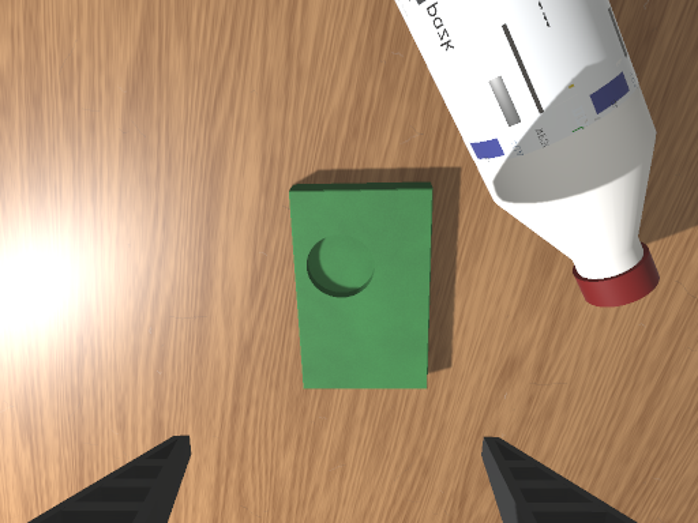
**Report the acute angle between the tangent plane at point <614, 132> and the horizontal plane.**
20°

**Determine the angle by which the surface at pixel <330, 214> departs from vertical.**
90°

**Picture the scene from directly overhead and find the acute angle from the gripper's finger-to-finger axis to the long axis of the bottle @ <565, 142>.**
59°

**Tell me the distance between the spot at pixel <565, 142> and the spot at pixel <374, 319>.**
12 centimetres

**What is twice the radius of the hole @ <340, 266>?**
3 centimetres

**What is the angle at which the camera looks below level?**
68°

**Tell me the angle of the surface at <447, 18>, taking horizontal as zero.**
42°

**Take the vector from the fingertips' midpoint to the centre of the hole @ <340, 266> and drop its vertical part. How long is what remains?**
1 centimetre

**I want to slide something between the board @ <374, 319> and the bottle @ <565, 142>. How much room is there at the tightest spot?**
2 centimetres

